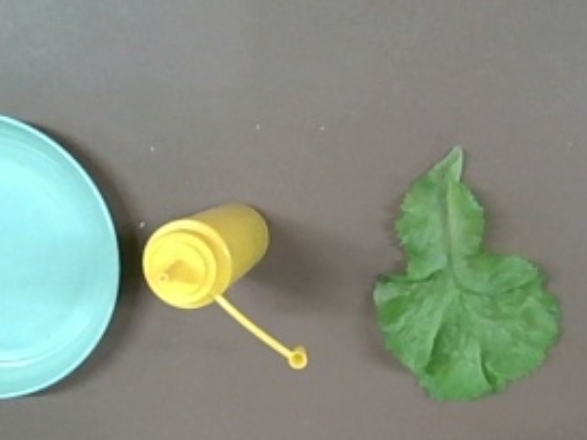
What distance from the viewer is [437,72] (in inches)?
21.91

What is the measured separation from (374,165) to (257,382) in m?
0.175

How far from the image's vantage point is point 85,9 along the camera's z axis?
1.909 ft

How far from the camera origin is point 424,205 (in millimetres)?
557

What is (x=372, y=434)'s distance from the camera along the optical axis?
588mm

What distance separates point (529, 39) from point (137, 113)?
10.49 inches

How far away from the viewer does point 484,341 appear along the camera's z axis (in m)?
0.560

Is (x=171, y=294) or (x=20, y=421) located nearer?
(x=171, y=294)

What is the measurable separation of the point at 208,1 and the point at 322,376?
0.267 metres

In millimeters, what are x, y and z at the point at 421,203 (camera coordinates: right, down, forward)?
(86, -10, 558)

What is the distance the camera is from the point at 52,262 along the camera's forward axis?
596 mm

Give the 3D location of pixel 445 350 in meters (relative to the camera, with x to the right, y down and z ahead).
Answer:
(0.105, 0.090, 0.564)

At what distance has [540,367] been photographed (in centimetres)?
56.7

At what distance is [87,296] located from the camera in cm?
59.0

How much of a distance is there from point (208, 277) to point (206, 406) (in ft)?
0.650

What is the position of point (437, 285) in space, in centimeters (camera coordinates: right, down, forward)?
(9.7, 4.5, 55.9)

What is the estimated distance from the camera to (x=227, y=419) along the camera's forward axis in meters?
0.601

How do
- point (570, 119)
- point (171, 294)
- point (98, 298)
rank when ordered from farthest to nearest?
point (98, 298) > point (570, 119) > point (171, 294)

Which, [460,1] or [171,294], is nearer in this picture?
[171,294]

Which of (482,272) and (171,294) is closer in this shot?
(171,294)

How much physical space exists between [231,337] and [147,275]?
165 millimetres

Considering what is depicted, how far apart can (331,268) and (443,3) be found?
0.627ft

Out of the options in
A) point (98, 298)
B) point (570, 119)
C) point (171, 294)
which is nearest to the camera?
point (171, 294)
